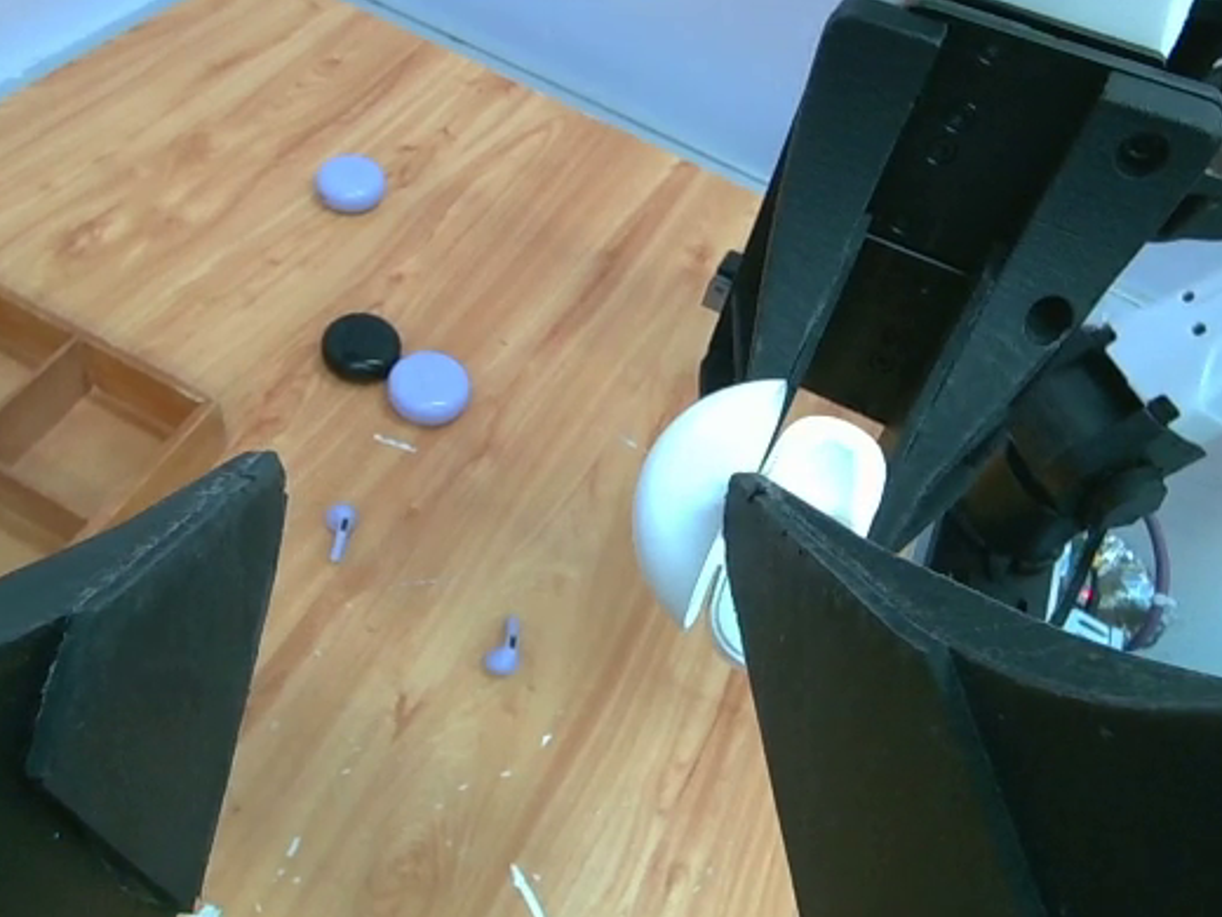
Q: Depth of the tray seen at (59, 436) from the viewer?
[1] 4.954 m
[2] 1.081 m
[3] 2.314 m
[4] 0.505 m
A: 4
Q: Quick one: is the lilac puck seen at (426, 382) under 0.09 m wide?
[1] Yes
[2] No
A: 1
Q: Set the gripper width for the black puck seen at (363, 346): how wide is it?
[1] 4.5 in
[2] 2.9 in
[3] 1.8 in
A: 3
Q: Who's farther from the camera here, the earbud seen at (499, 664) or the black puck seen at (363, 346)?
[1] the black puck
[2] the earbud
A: 1
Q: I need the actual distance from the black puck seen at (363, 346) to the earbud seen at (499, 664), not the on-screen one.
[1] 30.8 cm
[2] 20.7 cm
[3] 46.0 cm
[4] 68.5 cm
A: 2
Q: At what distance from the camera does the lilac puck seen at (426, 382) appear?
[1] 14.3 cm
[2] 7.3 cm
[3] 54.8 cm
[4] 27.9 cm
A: 3
